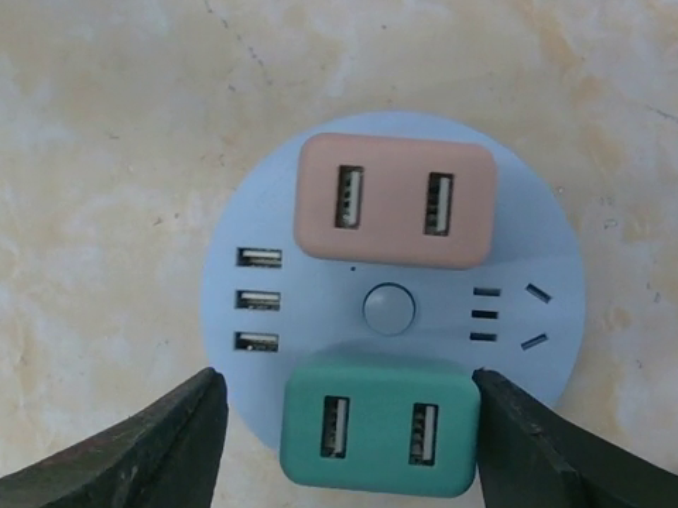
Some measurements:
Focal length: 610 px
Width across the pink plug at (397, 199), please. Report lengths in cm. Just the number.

2.4

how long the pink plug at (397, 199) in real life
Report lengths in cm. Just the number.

3.9

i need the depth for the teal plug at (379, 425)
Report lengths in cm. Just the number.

12.2

